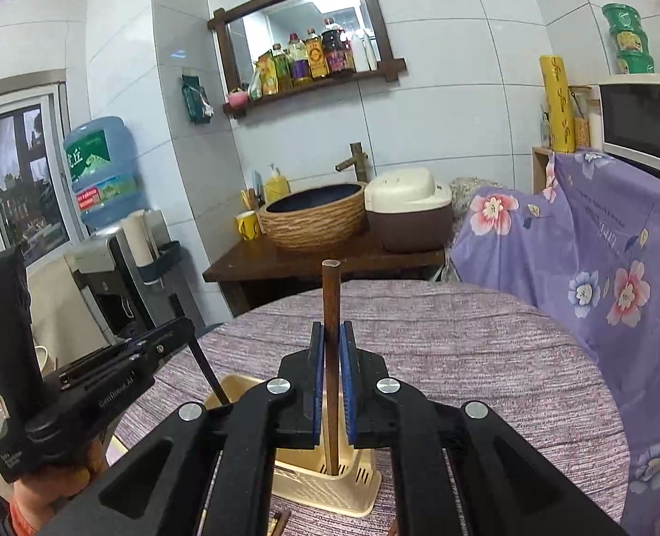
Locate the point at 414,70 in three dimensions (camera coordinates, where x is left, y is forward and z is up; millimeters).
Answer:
(-327, 876, 759)

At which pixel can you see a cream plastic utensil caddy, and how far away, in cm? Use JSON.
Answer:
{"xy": [353, 488], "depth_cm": 16.6}

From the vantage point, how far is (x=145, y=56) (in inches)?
25.72

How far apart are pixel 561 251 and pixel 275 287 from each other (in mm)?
1038

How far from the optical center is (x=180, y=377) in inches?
18.38

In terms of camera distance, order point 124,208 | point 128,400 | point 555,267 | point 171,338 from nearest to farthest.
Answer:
point 128,400
point 171,338
point 555,267
point 124,208

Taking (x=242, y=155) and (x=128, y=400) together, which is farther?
(x=242, y=155)

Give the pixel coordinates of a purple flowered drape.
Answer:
[610,260]

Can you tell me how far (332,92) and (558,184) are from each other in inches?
36.15

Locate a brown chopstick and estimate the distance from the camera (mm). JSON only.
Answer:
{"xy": [332, 293], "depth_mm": 118}

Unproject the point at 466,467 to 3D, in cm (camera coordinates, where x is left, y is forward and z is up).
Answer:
(-3.3, 5.2, -4.9)

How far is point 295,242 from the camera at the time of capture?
0.857 meters

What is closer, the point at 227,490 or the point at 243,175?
the point at 227,490

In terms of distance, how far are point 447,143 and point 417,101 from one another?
206mm

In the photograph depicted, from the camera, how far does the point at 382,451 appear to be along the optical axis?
28.7cm

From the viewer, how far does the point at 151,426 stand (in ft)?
1.172

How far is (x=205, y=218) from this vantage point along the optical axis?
38.72 inches

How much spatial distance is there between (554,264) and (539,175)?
529mm

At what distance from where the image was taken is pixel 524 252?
1.986 ft

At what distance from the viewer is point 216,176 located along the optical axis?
3.442 feet
